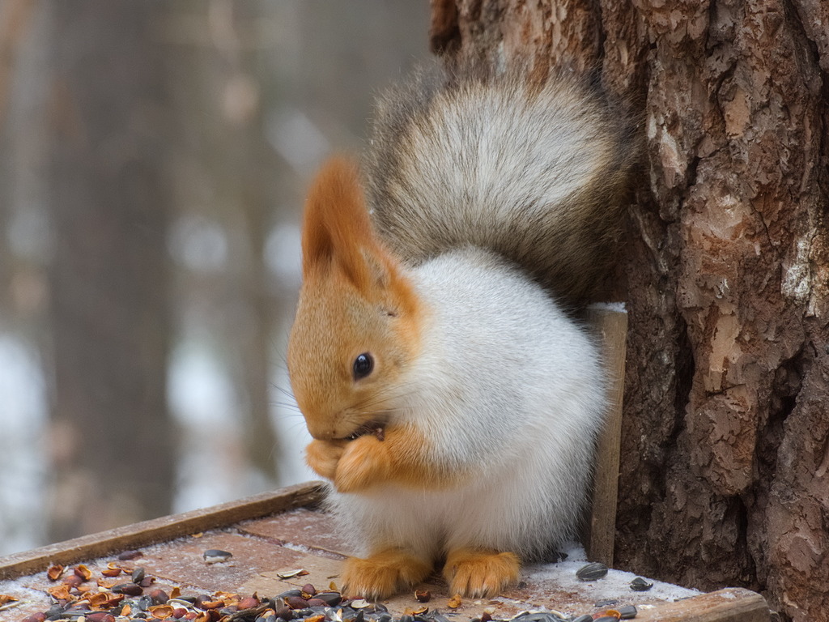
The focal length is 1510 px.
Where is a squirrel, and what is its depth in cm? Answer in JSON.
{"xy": [457, 325], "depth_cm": 52.3}
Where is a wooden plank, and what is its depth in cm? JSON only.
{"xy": [609, 436], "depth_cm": 55.7}
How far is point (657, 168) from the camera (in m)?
0.540
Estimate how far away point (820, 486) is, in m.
0.514
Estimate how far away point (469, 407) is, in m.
0.513
